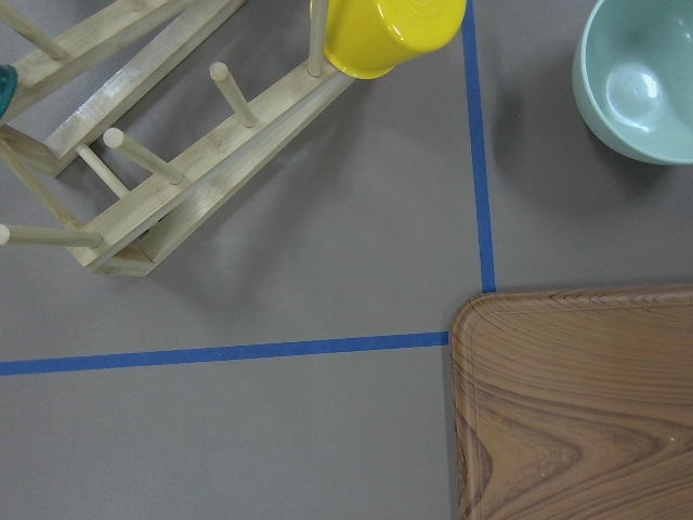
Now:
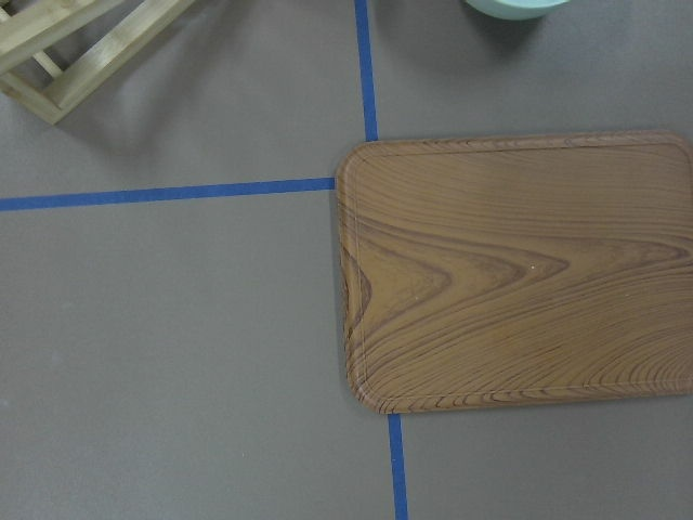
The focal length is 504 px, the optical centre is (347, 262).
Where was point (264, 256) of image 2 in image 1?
[371, 420]
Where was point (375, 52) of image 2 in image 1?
[492, 191]
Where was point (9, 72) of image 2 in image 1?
[113, 256]
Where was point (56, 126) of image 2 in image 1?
[149, 277]
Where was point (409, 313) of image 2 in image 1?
[534, 491]
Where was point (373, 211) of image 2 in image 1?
[494, 376]
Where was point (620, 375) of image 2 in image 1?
out of view
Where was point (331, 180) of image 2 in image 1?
[444, 334]
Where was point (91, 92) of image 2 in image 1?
[184, 239]
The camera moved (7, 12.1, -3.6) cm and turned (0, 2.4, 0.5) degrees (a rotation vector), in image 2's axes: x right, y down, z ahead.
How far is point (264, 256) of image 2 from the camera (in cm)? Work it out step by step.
In image 1: (371, 420)
Lens distortion: small
Without the rotation = (371, 420) rotated by (0, -2.4, -0.5) degrees = (351, 420)
Parallax in y = 420 − 256 = 164 px
Pixels from centre = 420 − 262 = 158 px
Depth = (focal length × move down − pixels from centre × move ahead) ÷ parallax = (504 × 12.1 − 158 × (-3.6)) ÷ 164 = (6098.4 − (-568.8)) ÷ 164 = 6667.2 ÷ 164 = 40.7 cm
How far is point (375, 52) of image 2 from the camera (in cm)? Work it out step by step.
In image 1: (492, 191)
Lens distortion: small
Without the rotation = (492, 191) rotated by (0, -2.4, -0.5) degrees = (469, 191)
Parallax in y = 191 − 52 = 139 px
Pixels from centre = 191 − 262 = -71 px
Depth = (focal length × move down − pixels from centre × move ahead) ÷ parallax = (504 × 12.1 − (-71) × (-3.6)) ÷ 139 = (6098.4 − 255.6) ÷ 139 = 5842.8 ÷ 139 = 42.0 cm
